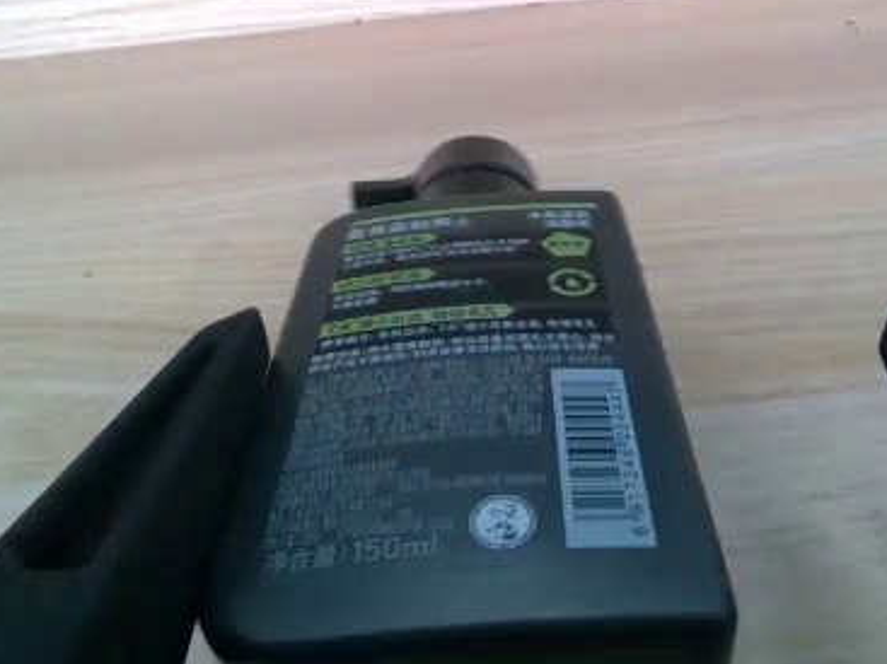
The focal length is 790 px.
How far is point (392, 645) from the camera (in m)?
0.09
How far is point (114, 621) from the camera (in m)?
0.07
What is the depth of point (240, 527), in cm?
9.6
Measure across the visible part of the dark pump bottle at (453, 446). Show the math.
Actual size ≈ 5.9 cm
Edges: (252, 443), (690, 451)
Apparent size = sqrt((690 - 252)^2 + (451 - 443)^2) = 438 px
